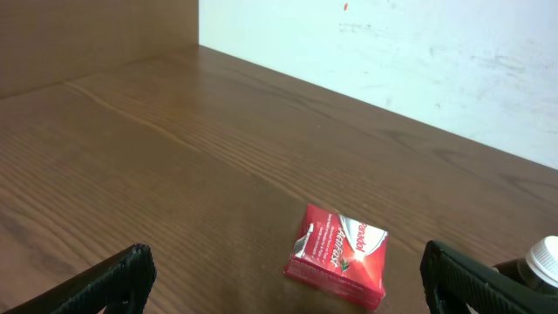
How far are the fingers' ends from the red box @ (x=337, y=255), in centimeters? Reply in plain English. Answer: About 17.0 cm.
how much to nudge the hand left or right for the dark bottle @ (x=532, y=269)
[centimeters] Reply in plain English. Answer: That's 17.4 cm right.
need the TCP aimed at the dark bottle @ (x=532, y=269), camera frame up or down? Reply in plain English. Answer: The answer is down.
The dark bottle @ (x=532, y=269): still ahead of the fingertips after they advance 4 cm in the direction they face? (Y/N) Answer: Y
